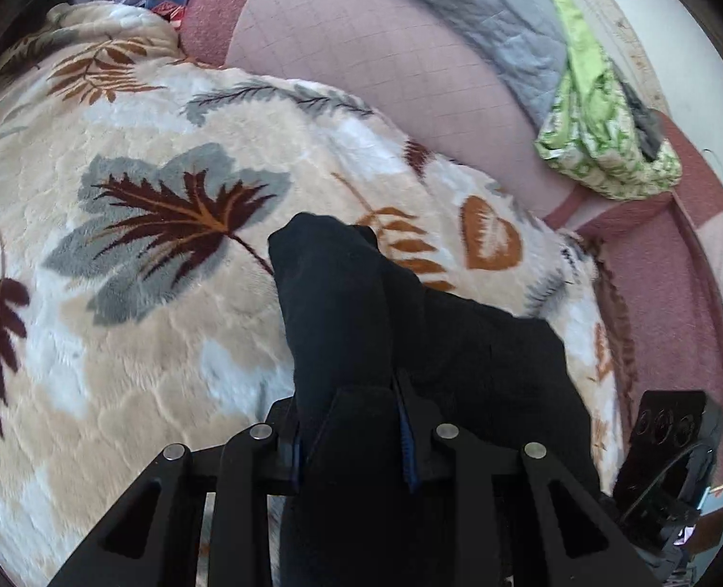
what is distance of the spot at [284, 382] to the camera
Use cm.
14.0 centimetres
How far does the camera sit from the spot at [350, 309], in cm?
9.2 centimetres
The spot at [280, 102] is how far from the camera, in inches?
9.0 inches
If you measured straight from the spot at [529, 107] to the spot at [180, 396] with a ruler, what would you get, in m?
0.505 metres
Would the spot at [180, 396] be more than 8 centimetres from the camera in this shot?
yes
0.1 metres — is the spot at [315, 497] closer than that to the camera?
yes
